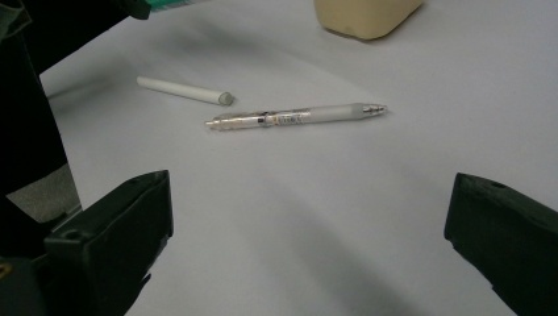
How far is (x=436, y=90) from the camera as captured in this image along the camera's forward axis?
19.8 centimetres

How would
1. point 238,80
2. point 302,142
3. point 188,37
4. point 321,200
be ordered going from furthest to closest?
point 188,37, point 238,80, point 302,142, point 321,200

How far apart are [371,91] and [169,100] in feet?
0.68

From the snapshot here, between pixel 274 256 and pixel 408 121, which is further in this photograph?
pixel 408 121

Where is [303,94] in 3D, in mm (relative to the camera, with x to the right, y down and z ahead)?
(21, -53, 240)

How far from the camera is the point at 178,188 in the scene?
22.6cm

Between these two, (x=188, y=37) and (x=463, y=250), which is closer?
(x=463, y=250)

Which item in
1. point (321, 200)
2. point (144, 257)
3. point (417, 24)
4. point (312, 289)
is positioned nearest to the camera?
point (144, 257)

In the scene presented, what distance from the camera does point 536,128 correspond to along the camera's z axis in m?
0.16

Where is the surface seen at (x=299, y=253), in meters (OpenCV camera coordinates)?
(0.012, 0.056, 0.166)

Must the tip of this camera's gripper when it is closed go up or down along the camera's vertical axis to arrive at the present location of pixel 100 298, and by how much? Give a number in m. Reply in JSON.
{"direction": "down", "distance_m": 0.022}

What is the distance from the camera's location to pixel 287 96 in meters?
0.24

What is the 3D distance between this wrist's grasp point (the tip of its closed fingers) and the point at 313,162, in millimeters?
87

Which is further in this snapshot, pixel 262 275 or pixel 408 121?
pixel 408 121

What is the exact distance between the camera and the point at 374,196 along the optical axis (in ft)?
0.56

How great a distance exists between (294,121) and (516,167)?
0.455 ft

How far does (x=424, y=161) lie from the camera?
172mm

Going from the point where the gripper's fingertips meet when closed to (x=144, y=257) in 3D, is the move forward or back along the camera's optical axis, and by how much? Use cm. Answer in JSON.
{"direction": "back", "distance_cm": 3.9}

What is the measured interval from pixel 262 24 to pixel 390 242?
0.27m

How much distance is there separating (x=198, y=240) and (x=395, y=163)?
13.8 centimetres

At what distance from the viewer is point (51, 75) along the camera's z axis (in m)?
0.46

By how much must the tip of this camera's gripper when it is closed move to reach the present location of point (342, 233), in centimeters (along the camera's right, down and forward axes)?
(2.8, 3.7, 5.2)

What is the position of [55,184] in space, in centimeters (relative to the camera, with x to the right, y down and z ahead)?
(-111.6, 13.7, 142.2)

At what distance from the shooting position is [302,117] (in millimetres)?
218

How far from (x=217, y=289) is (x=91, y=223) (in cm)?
12.7

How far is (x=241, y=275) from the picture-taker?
0.558ft

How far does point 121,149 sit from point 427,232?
0.893ft
